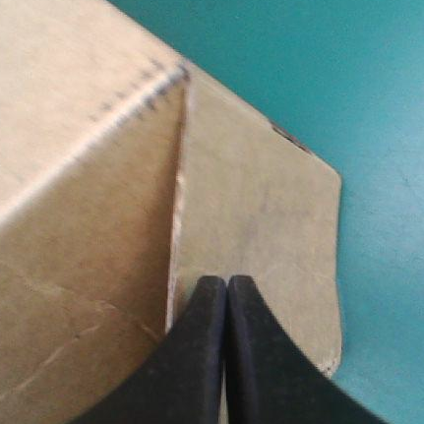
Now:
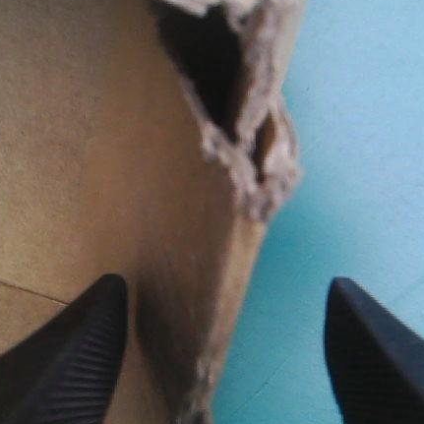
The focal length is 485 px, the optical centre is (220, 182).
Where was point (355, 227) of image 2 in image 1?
out of view
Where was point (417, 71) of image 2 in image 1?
out of view
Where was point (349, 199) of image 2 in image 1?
out of view
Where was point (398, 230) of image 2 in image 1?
out of view
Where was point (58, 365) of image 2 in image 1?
on the gripper
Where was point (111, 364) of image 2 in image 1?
on the gripper
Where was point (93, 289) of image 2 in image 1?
on the gripper
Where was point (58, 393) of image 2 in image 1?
on the gripper
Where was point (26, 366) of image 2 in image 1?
on the gripper
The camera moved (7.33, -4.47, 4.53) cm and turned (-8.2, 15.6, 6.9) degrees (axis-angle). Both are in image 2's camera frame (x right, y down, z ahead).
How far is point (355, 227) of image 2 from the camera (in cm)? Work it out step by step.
Same point in image 1: out of view, so can't triangulate
Depth by eye ≈ 22.6 cm
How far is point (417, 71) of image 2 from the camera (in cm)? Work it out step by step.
Same point in image 1: out of view, so can't triangulate
Depth by eye ≈ 21.9 cm
